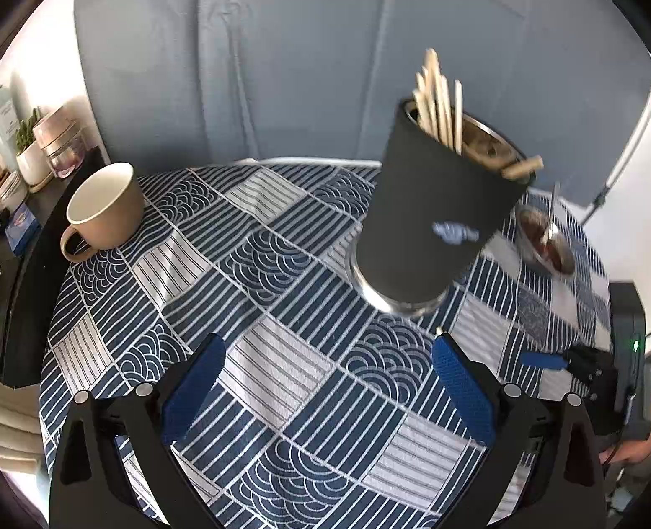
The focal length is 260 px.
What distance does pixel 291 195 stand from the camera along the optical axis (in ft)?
1.01

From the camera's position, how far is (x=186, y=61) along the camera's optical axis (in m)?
0.19

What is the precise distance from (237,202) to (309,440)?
260 millimetres

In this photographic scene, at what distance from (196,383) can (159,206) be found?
0.28 metres

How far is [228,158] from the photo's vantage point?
32.0 centimetres

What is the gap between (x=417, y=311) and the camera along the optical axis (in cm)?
23.5

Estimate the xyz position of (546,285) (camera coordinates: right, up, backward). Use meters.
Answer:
(0.326, -0.032, -0.277)

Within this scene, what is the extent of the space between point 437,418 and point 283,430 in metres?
0.13

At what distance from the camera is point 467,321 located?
236 mm

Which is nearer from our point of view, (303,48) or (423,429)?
(423,429)

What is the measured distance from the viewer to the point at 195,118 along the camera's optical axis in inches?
10.20

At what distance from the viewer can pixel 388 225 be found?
0.18 metres

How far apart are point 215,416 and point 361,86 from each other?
1.204ft

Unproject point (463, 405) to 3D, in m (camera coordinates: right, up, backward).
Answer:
(0.050, -0.051, -0.073)

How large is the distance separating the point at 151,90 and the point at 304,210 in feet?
0.85

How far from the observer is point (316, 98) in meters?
0.27

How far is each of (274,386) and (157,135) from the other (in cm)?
33.8

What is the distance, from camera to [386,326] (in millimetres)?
225

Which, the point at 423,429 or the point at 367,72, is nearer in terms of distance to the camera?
the point at 423,429

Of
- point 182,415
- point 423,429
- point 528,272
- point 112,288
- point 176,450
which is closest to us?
point 182,415

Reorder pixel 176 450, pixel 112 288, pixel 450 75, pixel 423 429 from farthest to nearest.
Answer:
pixel 450 75 > pixel 112 288 > pixel 423 429 > pixel 176 450

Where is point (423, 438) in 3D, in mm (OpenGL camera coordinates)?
(81, -146, -168)

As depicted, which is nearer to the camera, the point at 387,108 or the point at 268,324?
the point at 268,324
